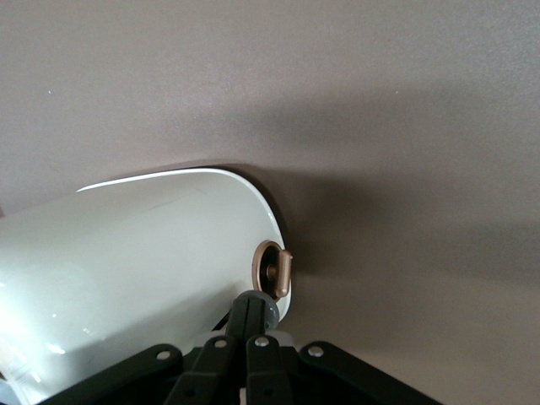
From this vantage point, how far off is the point at <311, 353>?
A) 4.1 inches
B) 1.1 inches
C) 2.7 inches
D) 1.8 inches

A

depth from camera for the point at <264, 245>
A) 5.0 inches
B) 7.9 inches

B

Give the depth of the point at <228, 36> relative to the camera.
A) 2.3 inches
B) 8.3 inches
C) 4.4 inches
D) 1.2 inches

B

From the point at <198, 82>, how far is the point at <264, 245>?
A) 19.8 inches
B) 9.9 inches
C) 5.0 inches
D) 39.7 inches

C

Estimate the camera's range to the point at <91, 292>.
A) 2.8 inches
B) 4.7 inches

B

In this picture, how far from the camera is the point at <240, 269>?
A) 7.1 inches
B) 61.0 inches
C) 29.8 inches
D) 14.6 inches

A

Seen from the camera, which is farther off, the point at <198, 82> or the point at <78, 178>?
A) the point at <78, 178>
B) the point at <198, 82>

A

